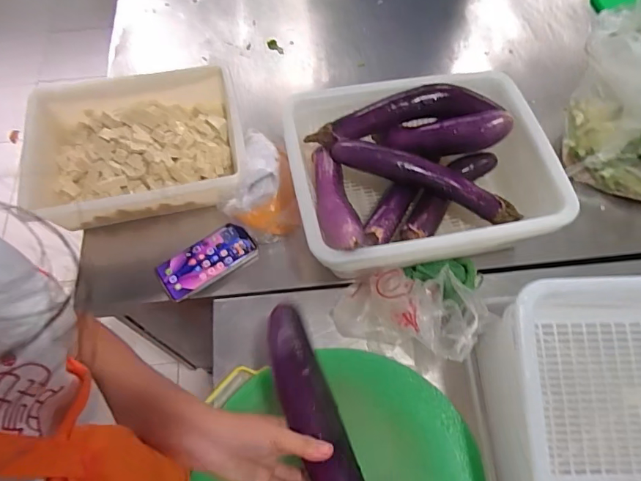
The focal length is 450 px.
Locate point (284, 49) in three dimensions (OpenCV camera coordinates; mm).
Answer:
(-81, -431, 1007)

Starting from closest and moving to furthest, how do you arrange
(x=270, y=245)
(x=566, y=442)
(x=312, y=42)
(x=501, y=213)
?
(x=566, y=442) < (x=501, y=213) < (x=270, y=245) < (x=312, y=42)

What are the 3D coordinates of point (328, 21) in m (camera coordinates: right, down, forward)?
(0.019, -0.515, 1.049)

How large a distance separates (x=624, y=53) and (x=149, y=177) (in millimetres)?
821

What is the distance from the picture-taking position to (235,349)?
0.683m

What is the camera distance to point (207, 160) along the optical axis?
31.46 inches

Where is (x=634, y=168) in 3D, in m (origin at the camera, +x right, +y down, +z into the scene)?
(0.529, -0.122, 0.750)

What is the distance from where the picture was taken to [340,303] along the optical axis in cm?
69.3

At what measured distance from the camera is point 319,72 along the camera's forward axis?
970 millimetres

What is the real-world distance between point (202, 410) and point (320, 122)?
0.502 metres

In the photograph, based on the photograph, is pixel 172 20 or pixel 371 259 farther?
pixel 172 20

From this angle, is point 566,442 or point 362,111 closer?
point 566,442

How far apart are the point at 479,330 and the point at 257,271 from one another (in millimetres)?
366

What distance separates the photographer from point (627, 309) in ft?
1.791

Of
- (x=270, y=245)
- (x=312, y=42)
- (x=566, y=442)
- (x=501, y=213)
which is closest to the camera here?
(x=566, y=442)

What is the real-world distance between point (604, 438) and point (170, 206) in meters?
0.716

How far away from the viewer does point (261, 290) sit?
730mm

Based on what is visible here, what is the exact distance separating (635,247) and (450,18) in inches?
26.05

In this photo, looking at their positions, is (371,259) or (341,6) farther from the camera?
(341,6)

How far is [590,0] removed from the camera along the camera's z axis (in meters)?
1.046

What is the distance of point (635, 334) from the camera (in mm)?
555

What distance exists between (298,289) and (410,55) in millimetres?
611

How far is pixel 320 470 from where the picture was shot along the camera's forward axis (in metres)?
0.432
